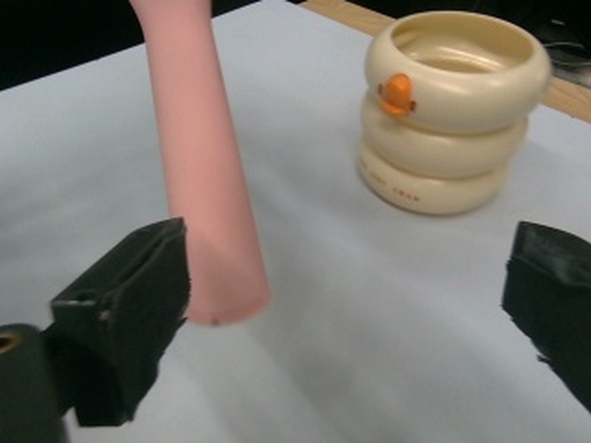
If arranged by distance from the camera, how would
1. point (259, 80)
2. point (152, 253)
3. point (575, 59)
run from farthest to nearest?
point (575, 59), point (259, 80), point (152, 253)

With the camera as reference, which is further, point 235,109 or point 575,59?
point 575,59

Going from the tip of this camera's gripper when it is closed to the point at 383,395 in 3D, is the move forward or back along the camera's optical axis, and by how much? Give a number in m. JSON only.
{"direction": "forward", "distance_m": 0.079}

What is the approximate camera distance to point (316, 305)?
225 mm

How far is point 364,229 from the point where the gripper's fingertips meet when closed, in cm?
15.2

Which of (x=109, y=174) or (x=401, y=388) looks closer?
(x=401, y=388)

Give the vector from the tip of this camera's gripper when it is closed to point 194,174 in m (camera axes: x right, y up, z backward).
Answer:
(-0.046, 0.023, -0.028)

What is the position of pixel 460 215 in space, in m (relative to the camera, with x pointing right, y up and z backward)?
(0.111, 0.004, -0.265)

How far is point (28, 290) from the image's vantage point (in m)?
0.241

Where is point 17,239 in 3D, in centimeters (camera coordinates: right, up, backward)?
(-18.4, -1.2, -27.0)

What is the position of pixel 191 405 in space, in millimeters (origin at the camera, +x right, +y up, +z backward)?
(-50, -88, -193)

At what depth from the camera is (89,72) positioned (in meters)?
0.420

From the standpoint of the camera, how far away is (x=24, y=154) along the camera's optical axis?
13.01 inches

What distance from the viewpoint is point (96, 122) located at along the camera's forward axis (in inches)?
14.06

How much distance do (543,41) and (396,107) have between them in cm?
191.1

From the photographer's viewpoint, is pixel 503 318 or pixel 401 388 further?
pixel 503 318

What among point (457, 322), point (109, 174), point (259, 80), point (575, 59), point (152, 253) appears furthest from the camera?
point (575, 59)

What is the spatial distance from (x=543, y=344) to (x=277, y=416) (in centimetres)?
14.0

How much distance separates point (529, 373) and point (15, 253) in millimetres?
307

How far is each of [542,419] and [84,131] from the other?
37.9cm

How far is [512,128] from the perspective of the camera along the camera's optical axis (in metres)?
0.219

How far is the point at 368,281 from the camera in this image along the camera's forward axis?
0.234m

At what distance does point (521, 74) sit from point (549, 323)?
0.542 ft

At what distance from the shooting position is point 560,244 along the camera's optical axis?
0.077 metres

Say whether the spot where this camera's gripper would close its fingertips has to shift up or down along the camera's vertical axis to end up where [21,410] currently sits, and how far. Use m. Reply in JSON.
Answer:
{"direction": "down", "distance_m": 0.017}

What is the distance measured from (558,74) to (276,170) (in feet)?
5.431

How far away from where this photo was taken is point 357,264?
0.242 meters
